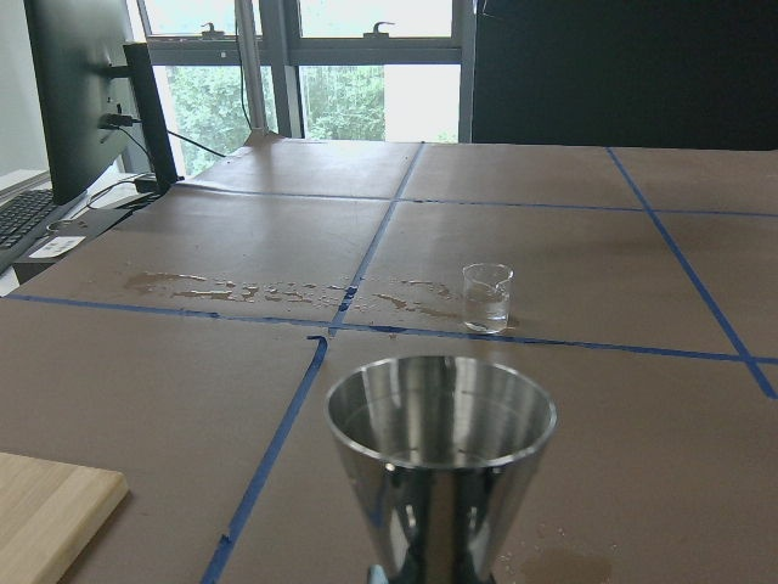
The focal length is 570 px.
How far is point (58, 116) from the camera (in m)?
0.80
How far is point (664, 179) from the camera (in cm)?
101.7
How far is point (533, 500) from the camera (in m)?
0.39
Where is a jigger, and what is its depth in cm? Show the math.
Location: (433, 505)
Edges: (345, 470), (534, 470)
Size in pixels = 534 − 345 = 189 px
Actual size ≈ 6.5 cm
Distance = focal length × actual size ÷ size in pixels = 570 × 6.5 ÷ 189 = 19.6 cm
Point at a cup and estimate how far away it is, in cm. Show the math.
Location: (490, 307)
Edges: (463, 298), (509, 298)
Size in pixels = 509 − 463 = 46 px
Actual size ≈ 4.7 cm
Distance = focal length × actual size ÷ size in pixels = 570 × 4.7 ÷ 46 = 58.2 cm
